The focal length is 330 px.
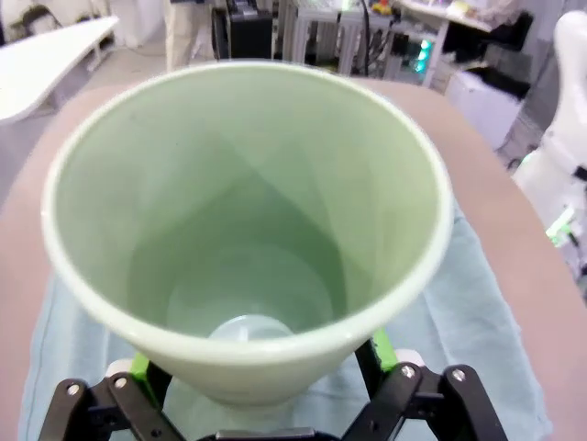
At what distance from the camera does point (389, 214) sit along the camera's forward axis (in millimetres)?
105

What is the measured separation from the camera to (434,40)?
1.73m

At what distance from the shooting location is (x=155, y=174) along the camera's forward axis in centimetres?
11.2

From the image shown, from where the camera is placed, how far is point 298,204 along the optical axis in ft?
0.45

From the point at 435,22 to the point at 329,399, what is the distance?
2.15m

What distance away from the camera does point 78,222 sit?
78mm

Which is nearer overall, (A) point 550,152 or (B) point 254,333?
(B) point 254,333

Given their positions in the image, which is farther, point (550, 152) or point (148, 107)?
point (550, 152)

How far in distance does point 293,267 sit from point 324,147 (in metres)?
0.07

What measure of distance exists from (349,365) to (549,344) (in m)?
0.19

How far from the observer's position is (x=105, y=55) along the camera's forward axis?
8.795 ft

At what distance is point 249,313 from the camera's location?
0.609ft

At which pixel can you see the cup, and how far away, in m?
[248,230], 0.150 m

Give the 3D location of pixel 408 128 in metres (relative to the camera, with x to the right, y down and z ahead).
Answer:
(0.035, -0.029, 0.089)

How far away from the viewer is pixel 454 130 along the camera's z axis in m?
0.41

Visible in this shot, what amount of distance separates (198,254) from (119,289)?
0.05 meters

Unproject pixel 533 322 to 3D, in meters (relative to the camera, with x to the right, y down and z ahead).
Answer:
(0.215, 0.082, 0.226)

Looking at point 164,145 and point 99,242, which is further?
point 164,145
